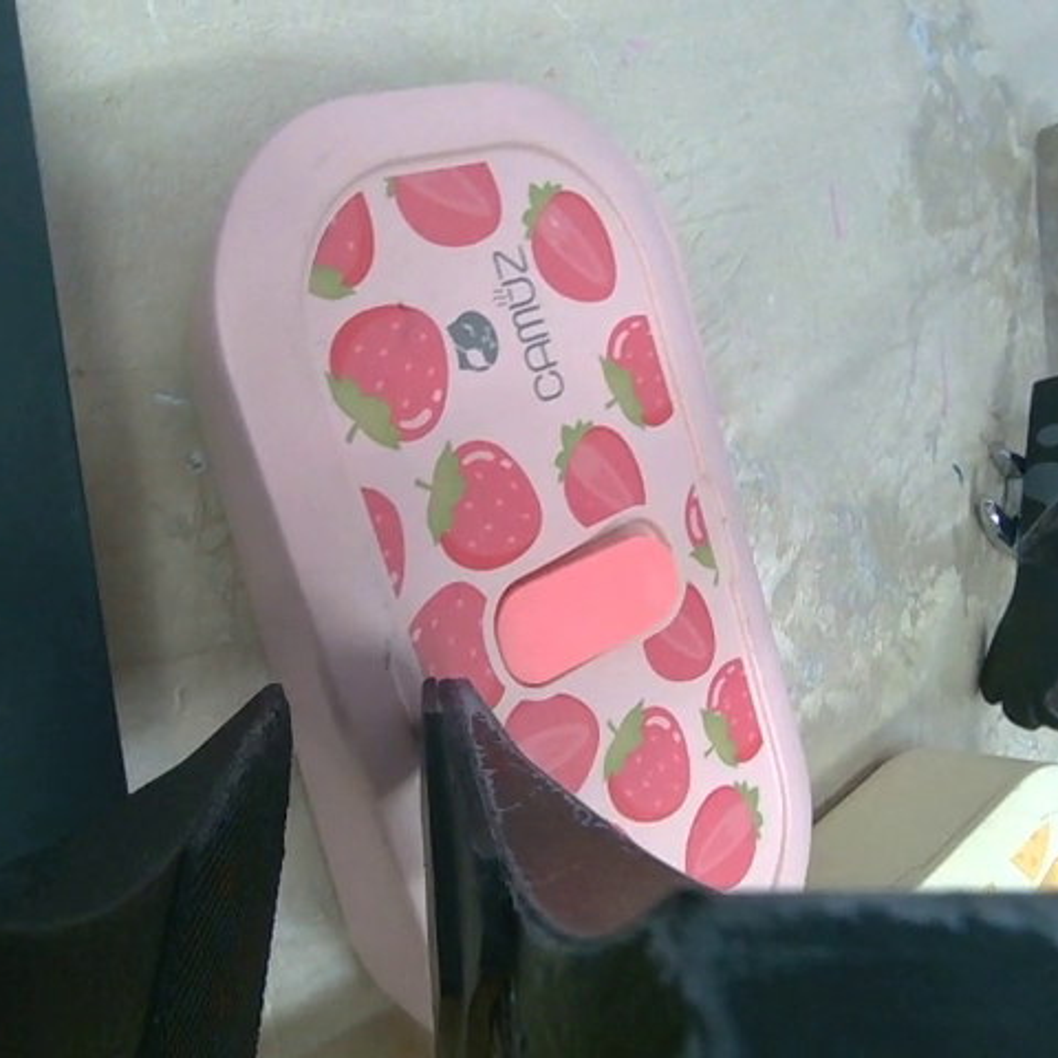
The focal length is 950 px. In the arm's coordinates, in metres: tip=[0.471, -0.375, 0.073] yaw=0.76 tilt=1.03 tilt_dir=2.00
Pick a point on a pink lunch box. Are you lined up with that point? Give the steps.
Pink lunch box: pixel (461, 408)
Spot straight below the gripper: (369, 692)
Error right in the picture ~ 0.017 m
Error up in the picture ~ 0.046 m
Picture right, in the arm's axes = (cos(yaw), sin(yaw)) = (cos(0.76), sin(0.76)) = (0.725, 0.689)
Picture up, in the arm's axes = (-sin(yaw), cos(yaw)) = (-0.689, 0.725)
Move = error right * picture right + error up * picture up = 0.017 * (0.725, 0.689) + 0.046 * (-0.689, 0.725) = (-0.019, 0.045) m
Target = tip + move = (0.471, -0.375) + (-0.019, 0.045) = (0.452, -0.330) m
Length of the move = sqrt((-0.019)**2 + 0.045**2) = 0.049 m
Lined up (within 0.02 m)? 0.049 >= 0.02, so no
